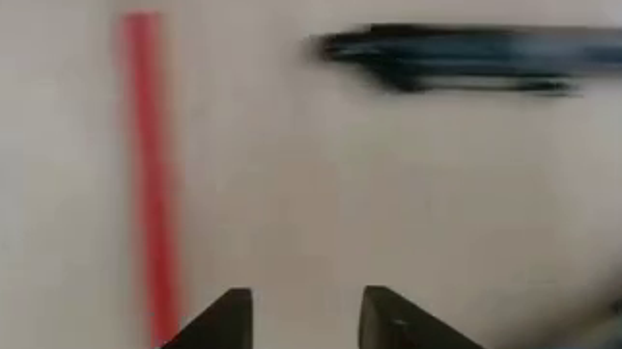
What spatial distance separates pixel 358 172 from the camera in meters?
0.138

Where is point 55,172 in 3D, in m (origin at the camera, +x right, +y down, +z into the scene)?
(-0.057, 0.000, 0.135)

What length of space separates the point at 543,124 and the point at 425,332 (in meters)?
0.070

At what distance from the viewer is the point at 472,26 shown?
13.7 centimetres

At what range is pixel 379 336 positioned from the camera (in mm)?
92

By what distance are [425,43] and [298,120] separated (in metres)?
0.030

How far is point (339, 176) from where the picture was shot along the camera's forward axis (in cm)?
13.7

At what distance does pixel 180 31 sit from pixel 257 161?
1.28 inches

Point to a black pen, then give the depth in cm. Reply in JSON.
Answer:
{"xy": [557, 53], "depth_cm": 13.3}

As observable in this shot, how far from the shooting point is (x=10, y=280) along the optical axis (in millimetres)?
136

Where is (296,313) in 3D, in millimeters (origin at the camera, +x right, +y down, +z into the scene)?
(-3, 31, 139)

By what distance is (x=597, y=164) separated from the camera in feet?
0.457

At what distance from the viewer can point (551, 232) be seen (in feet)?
0.458

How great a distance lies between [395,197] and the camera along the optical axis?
138 mm

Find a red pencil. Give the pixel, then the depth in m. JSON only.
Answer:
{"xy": [145, 143], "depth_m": 0.135}

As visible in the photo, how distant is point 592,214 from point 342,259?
0.054 m
